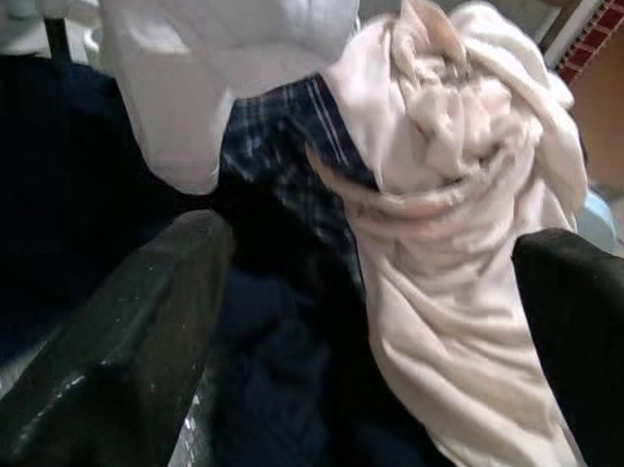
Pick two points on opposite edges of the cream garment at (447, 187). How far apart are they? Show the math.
Physical size ≈ 22.7 cm
Edge pixels: (444, 14), (454, 461)
Size in pixels = √((454 - 444)² + (461 - 14)²) = 447 px
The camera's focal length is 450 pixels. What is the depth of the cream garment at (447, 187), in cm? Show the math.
Depth = focal length · physical size / size in pixels = 450 · 22.7 / 447 = 22.9 cm
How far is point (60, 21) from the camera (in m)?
0.969
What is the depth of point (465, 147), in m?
0.215
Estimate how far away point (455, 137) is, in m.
0.214
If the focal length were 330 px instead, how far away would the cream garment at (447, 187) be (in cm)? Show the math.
Depth = focal length · physical size / size in pixels = 330 · 22.7 / 447 = 16.8 cm
